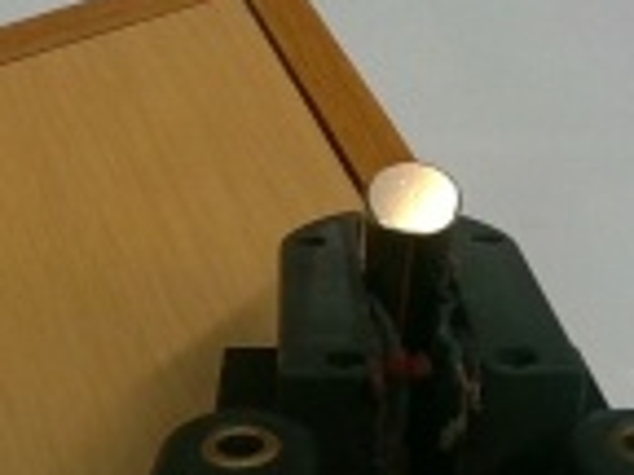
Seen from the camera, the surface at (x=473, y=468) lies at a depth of 77 mm.
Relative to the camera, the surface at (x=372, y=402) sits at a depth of 77 mm.
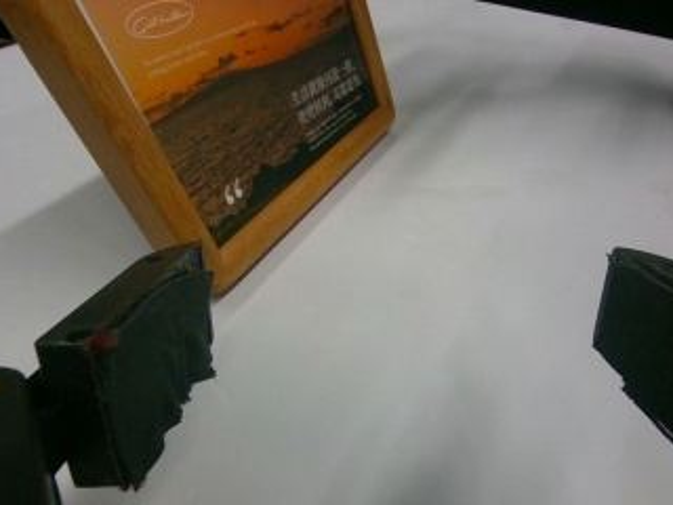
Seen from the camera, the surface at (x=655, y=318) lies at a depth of 75 mm.
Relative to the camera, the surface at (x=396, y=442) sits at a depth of 148 mm.
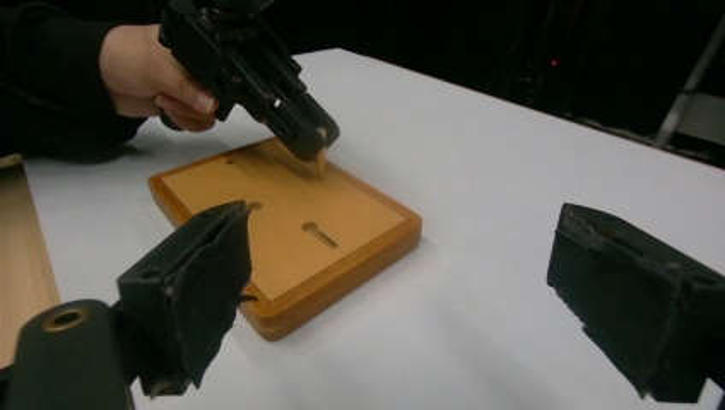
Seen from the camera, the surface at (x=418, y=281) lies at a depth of 227 mm.
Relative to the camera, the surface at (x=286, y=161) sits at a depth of 301 mm.
